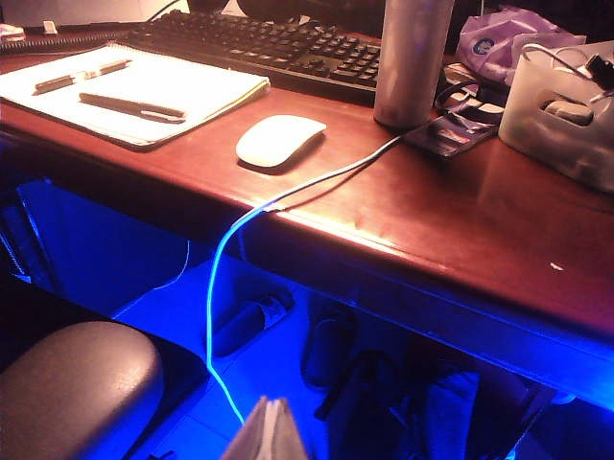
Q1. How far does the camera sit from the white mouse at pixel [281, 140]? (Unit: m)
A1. 0.426 metres

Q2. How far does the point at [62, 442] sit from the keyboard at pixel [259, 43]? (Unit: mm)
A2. 559 millimetres

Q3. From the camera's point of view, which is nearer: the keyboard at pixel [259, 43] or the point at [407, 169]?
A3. the point at [407, 169]

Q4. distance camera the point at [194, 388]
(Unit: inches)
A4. 20.0 inches

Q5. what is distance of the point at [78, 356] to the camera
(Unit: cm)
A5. 29.9 centimetres

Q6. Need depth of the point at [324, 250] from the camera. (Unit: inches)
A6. 13.1 inches

